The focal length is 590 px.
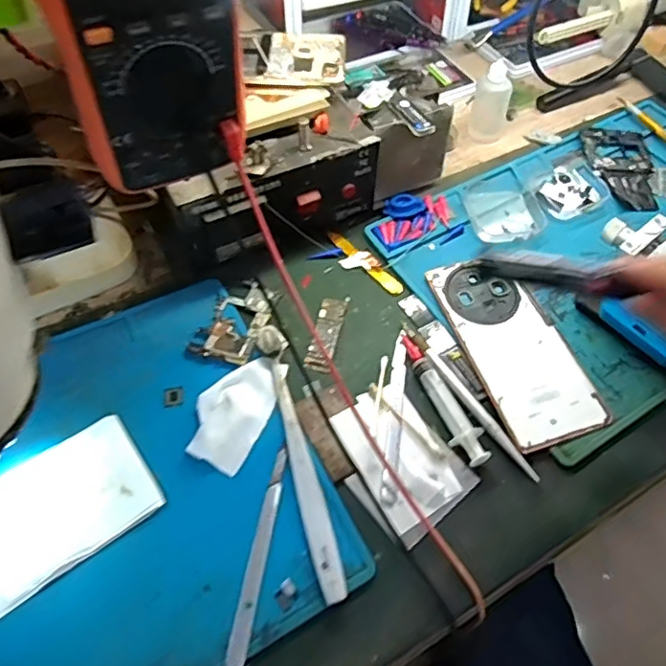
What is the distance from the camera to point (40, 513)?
376 mm

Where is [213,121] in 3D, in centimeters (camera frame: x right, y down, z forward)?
(-6.8, -12.2, 33.1)

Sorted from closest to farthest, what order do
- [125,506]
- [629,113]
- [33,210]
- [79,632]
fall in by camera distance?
[33,210] → [79,632] → [125,506] → [629,113]

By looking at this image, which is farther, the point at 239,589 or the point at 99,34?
the point at 239,589

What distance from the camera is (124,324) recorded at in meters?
0.458

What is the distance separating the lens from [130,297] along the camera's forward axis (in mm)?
480

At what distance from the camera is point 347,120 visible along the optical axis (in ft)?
1.527

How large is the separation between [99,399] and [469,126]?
423 mm

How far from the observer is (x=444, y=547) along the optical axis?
1.194 ft

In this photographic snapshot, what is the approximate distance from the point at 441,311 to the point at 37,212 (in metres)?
0.302

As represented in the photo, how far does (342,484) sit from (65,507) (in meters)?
0.166

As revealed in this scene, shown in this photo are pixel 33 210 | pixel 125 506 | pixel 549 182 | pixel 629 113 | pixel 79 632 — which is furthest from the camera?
pixel 629 113

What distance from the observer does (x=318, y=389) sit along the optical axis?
1.418 feet

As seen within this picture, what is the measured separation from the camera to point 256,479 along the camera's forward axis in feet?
1.299

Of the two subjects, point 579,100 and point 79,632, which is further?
point 579,100

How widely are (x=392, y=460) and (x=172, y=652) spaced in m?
0.159

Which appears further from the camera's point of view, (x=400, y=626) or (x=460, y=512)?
(x=460, y=512)

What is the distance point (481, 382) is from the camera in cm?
42.8

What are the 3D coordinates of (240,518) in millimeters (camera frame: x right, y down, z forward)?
(-55, 110, 382)

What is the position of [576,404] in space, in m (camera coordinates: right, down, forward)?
(0.171, 0.049, 0.419)

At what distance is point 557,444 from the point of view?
0.403 metres

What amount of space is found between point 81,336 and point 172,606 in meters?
0.201

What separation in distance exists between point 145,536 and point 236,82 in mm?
267
